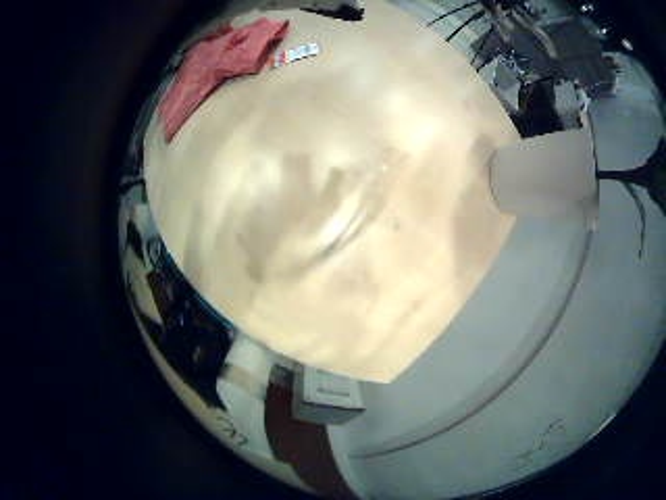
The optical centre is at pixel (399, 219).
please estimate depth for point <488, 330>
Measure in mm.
roughly 549 mm

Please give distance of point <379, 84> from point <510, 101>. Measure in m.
roughly 1.244 m

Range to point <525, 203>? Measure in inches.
roughly 9.6 in

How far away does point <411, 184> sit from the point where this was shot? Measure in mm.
roughly 247 mm

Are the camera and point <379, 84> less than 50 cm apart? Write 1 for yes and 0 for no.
1

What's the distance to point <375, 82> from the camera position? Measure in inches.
roughly 8.0 in

